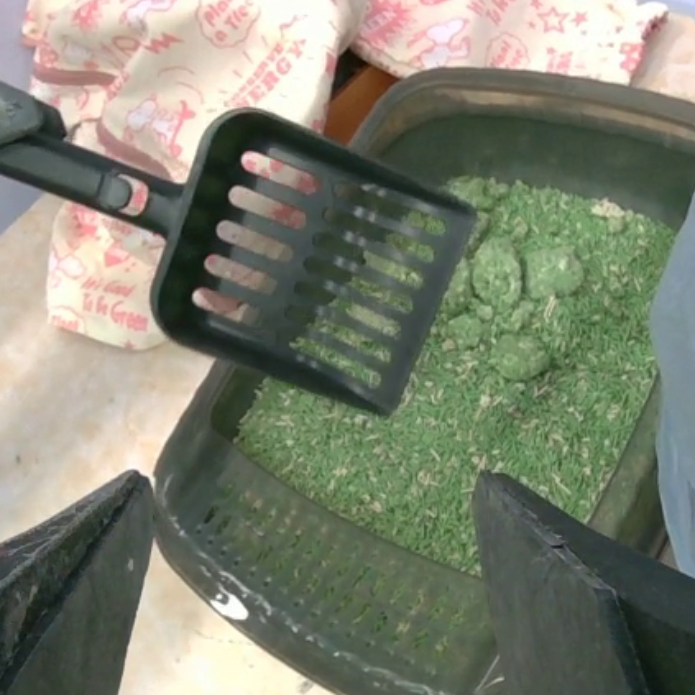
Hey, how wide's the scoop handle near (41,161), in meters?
0.022 meters.

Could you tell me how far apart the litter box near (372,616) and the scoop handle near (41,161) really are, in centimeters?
24.3 centimeters.

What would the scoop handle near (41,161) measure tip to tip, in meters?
0.074 meters.

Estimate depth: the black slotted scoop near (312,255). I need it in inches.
11.3 inches.

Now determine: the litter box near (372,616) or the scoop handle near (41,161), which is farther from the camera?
The litter box.

